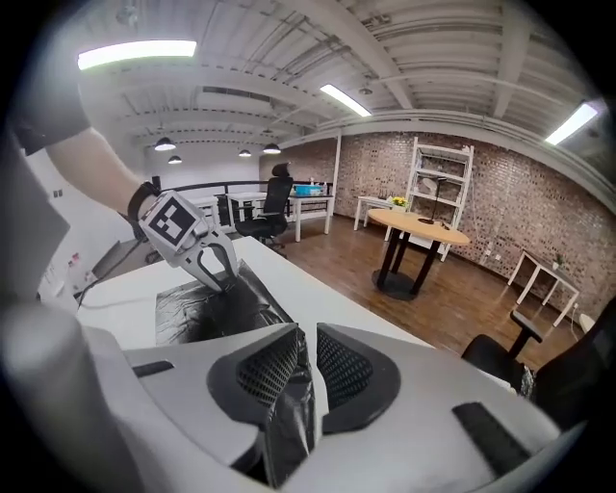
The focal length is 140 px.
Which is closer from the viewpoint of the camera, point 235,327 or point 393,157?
point 235,327

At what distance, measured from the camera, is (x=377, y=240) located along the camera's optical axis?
2705 mm

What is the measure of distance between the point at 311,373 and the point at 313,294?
15.4 centimetres

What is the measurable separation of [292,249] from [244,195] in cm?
110.9

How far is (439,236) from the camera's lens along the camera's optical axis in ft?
2.77

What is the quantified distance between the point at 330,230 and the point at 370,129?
2.70 m

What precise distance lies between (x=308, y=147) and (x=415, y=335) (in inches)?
214.00

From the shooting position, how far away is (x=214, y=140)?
4.24 m

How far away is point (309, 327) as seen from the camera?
21.9 cm

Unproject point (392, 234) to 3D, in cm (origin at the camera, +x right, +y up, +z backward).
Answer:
(76.3, 13.5, -124.4)

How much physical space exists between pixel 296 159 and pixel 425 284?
5.38 metres

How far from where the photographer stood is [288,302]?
0.877 feet

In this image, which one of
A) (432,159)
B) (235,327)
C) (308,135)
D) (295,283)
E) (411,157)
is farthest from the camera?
(308,135)

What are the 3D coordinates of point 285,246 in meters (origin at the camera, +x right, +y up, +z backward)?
(-0.393, 0.046, -2.286)

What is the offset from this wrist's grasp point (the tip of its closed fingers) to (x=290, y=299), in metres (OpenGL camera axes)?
(-0.032, -0.047, -0.168)

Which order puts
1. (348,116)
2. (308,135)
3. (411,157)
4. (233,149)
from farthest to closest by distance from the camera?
(233,149) → (308,135) → (348,116) → (411,157)

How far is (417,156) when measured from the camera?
2148 millimetres

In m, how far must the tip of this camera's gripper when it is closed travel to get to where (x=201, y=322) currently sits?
0.21

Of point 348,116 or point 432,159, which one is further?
point 348,116

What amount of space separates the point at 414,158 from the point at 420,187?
0.77 meters

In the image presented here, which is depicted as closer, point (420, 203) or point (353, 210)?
point (420, 203)

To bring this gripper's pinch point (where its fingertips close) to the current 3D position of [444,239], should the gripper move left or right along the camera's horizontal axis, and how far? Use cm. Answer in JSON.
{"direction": "right", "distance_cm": 93.8}

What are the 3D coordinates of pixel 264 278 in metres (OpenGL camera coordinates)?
(-0.108, -0.070, -0.328)

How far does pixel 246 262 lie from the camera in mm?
388

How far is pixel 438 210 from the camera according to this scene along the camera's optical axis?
230.8cm

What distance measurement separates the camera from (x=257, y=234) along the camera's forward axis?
1.48 m

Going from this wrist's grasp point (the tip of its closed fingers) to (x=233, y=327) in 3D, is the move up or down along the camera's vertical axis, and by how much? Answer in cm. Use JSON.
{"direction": "down", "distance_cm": 7.4}
